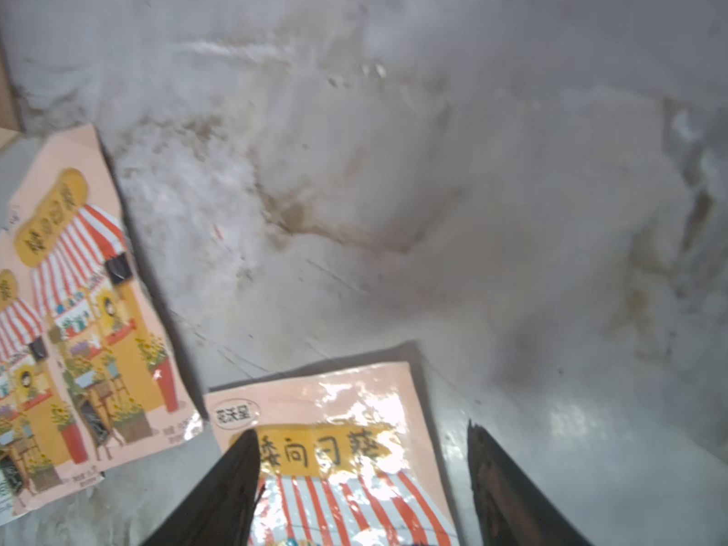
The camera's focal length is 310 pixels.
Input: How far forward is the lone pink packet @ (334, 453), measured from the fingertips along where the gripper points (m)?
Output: 0.025 metres
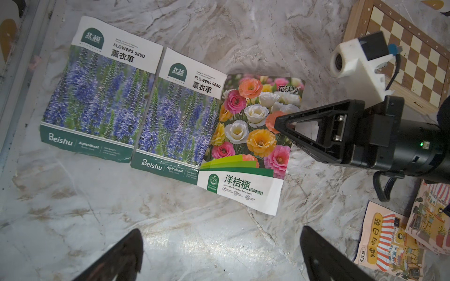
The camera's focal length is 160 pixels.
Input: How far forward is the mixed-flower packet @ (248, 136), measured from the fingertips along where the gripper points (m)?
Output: 0.142 metres
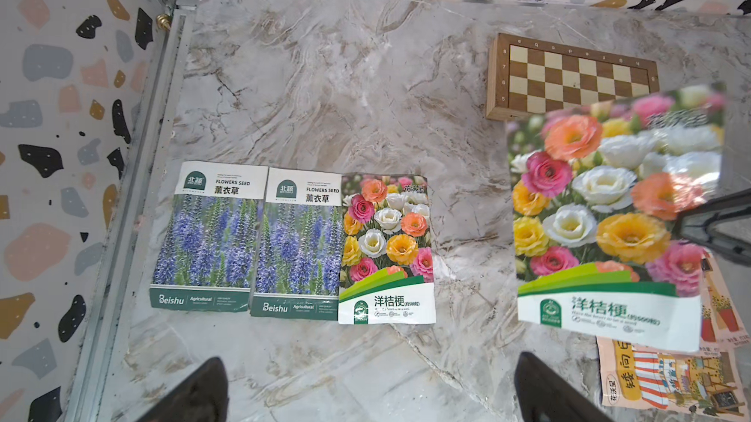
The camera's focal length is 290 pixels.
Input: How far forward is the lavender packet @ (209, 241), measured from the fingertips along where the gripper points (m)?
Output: 0.231 metres
